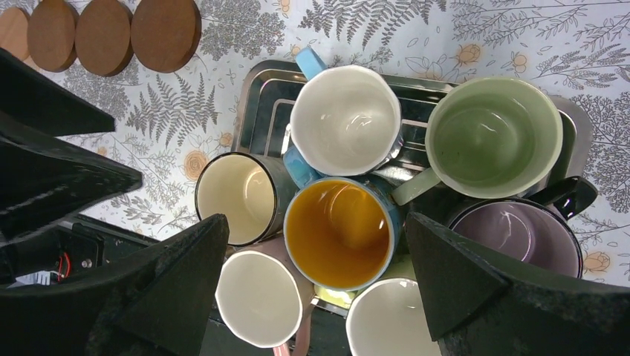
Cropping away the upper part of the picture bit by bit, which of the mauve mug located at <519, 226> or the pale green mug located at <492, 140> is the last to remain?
the mauve mug

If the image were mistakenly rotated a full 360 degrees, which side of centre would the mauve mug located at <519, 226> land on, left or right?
right

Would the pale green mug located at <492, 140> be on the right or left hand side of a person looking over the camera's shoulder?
right

